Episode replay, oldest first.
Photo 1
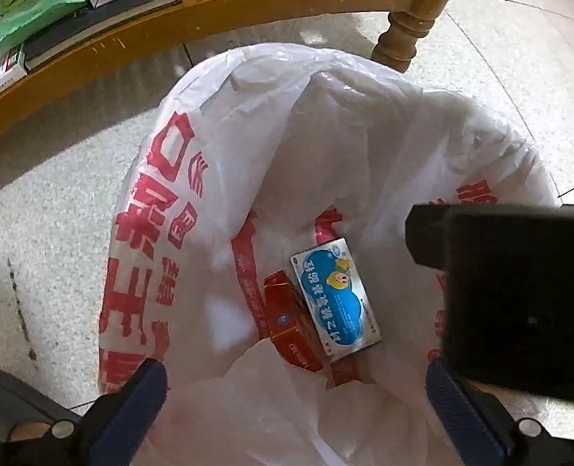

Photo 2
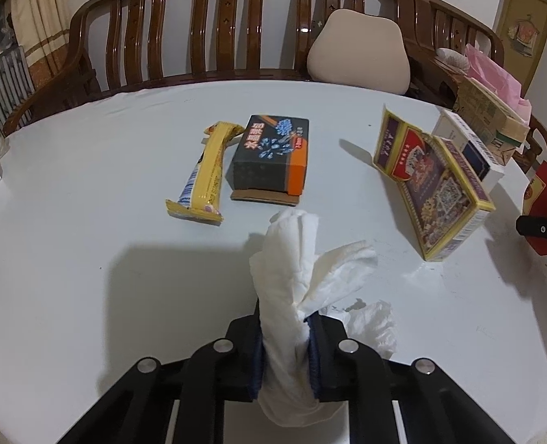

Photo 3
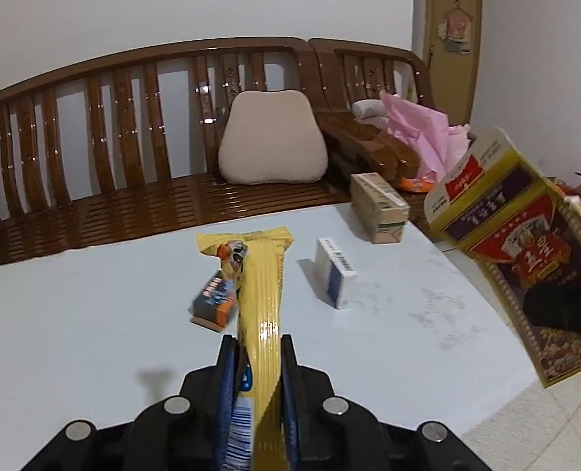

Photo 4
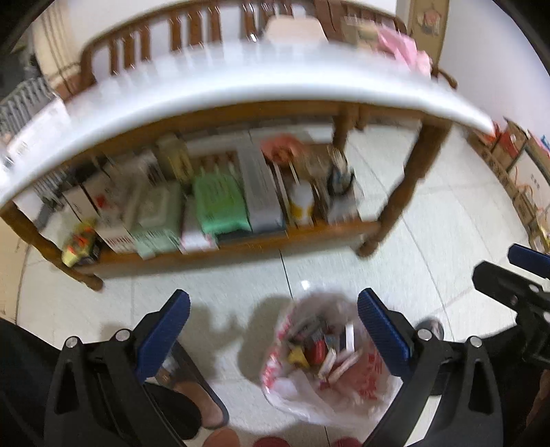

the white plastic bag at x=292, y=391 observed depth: 281 mm
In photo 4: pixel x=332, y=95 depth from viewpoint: 141 mm
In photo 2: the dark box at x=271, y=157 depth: 164 mm
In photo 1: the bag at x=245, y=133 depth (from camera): 189 mm
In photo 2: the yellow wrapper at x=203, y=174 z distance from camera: 155 mm
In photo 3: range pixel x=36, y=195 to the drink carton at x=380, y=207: 1347 mm
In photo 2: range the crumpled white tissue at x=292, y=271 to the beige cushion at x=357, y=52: 1004 mm
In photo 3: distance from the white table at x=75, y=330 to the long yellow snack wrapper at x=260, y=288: 394 mm
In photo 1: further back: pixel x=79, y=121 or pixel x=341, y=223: pixel x=79, y=121
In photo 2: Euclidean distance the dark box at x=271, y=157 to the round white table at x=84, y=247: 154 mm
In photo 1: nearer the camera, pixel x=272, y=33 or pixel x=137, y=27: pixel x=137, y=27
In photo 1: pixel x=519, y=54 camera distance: 484 mm
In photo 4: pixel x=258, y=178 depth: 462 mm
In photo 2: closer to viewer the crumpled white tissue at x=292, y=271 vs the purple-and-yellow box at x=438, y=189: the crumpled white tissue
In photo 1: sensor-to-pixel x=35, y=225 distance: 342 mm
